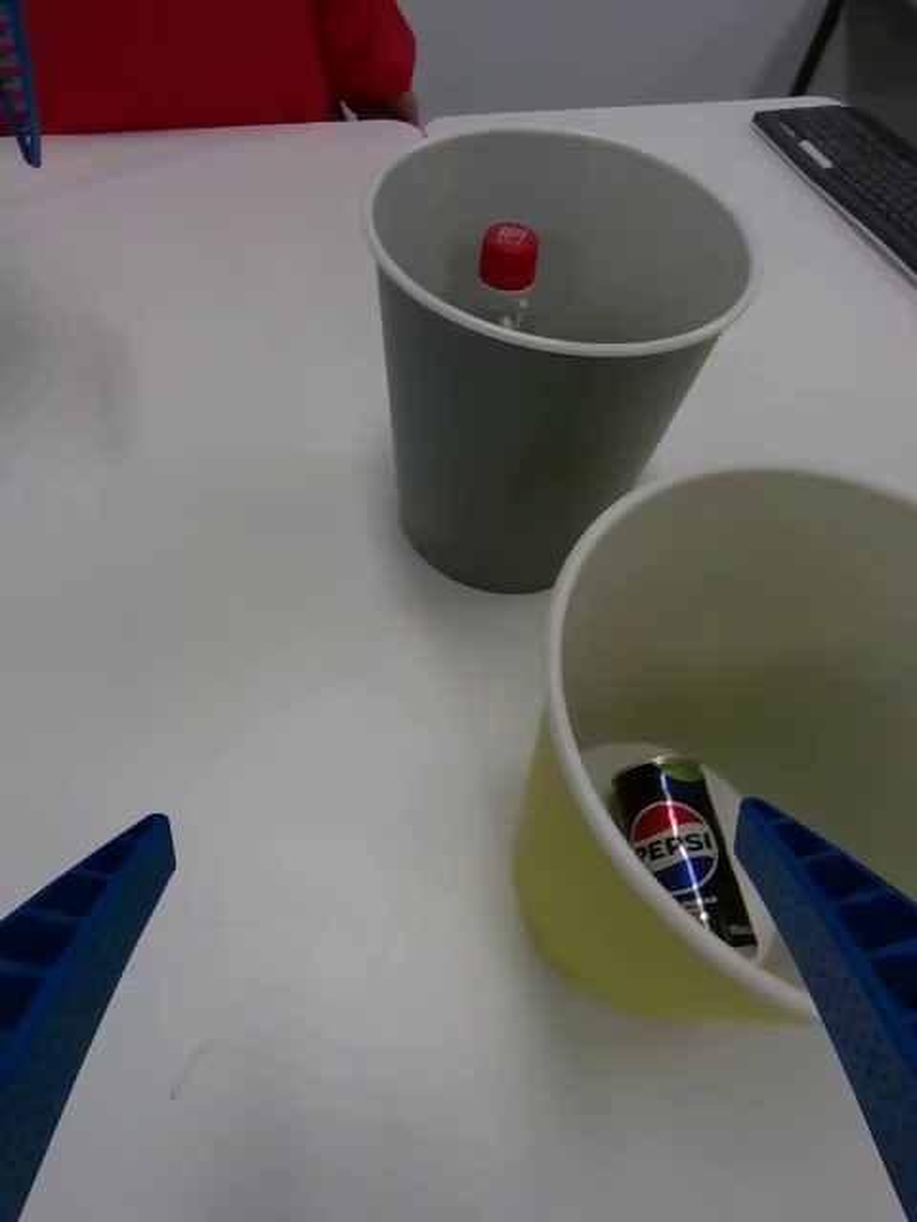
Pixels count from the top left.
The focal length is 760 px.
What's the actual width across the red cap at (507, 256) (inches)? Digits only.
1.1
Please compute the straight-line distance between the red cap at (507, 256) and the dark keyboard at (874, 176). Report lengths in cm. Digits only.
77.2
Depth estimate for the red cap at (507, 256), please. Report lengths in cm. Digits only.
40.0
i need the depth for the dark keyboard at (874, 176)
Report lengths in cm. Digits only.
89.8
